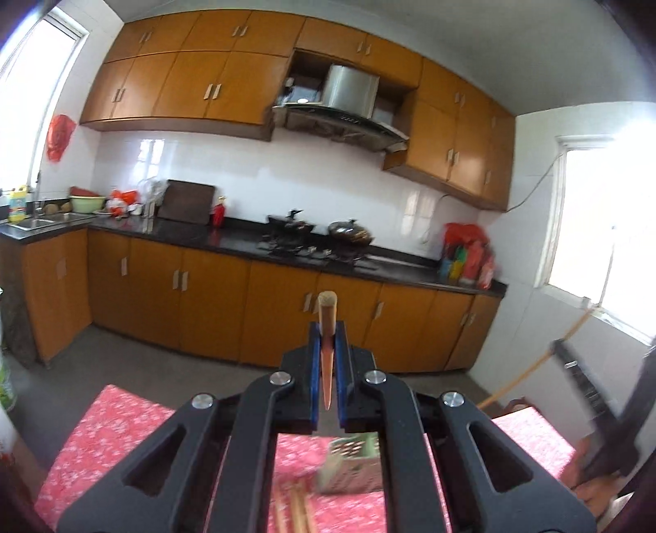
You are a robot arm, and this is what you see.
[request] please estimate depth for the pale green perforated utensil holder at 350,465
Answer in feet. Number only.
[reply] 0.8
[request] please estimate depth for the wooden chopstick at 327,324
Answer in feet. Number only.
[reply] 0.4
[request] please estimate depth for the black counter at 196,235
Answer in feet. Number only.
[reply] 4.3
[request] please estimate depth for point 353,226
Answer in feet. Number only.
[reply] 5.1
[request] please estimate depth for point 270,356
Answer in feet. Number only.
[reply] 4.7
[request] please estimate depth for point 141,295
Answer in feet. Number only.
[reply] 3.9
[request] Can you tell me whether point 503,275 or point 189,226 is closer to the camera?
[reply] point 189,226
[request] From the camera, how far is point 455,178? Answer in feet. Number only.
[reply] 5.1
